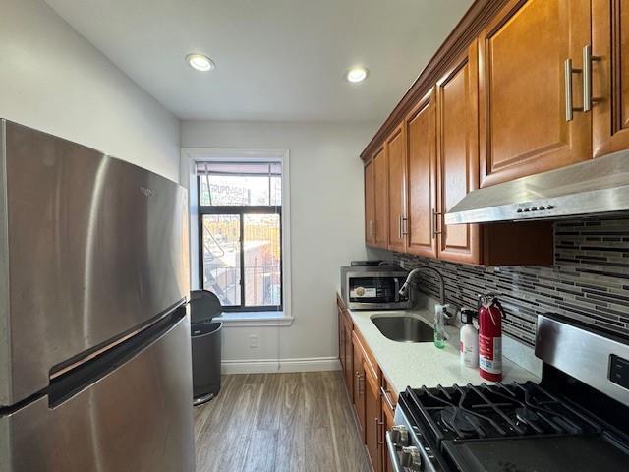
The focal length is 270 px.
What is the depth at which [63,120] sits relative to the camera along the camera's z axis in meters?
1.41

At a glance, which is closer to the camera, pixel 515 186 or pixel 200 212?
pixel 515 186

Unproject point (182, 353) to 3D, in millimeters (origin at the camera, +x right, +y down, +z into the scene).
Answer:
(-548, 487, 1124)

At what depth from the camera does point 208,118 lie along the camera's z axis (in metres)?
2.68

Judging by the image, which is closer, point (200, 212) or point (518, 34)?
point (518, 34)

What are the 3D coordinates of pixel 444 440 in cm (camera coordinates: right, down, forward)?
(36, 56, 75)

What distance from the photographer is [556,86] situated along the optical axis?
72 centimetres

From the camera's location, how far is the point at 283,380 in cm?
265

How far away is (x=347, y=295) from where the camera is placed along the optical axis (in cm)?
219

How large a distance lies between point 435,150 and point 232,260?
2.33 meters

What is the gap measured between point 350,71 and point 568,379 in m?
2.00

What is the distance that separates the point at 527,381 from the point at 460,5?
1.74m

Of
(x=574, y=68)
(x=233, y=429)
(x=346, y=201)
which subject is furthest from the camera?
(x=346, y=201)

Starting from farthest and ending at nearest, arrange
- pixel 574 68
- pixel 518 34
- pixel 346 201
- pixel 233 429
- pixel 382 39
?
pixel 346 201 > pixel 233 429 > pixel 382 39 > pixel 518 34 > pixel 574 68

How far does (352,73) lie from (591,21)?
4.91 feet

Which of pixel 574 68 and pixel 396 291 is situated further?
pixel 396 291

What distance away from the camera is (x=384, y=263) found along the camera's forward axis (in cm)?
258

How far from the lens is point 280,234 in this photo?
9.61ft

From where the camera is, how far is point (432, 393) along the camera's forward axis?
966 millimetres

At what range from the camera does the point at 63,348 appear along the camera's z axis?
1.90 ft

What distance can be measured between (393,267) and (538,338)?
4.36 ft

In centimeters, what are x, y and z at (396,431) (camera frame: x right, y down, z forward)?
(26, 62, 86)

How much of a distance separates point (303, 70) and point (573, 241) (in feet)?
5.87
